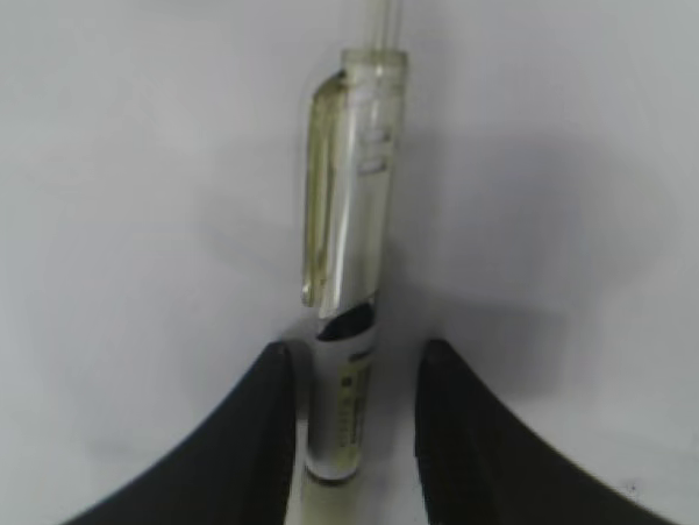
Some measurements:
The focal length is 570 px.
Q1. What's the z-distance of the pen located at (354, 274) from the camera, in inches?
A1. Approximately 4.0 inches.

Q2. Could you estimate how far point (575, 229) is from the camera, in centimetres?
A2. Approximately 10.7 centimetres.

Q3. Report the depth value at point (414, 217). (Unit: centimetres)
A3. Approximately 10.8 centimetres.

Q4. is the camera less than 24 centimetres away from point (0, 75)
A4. Yep.

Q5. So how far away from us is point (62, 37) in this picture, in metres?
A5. Approximately 0.100 metres.

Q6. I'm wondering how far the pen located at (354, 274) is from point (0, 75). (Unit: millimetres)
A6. Approximately 73 millimetres.

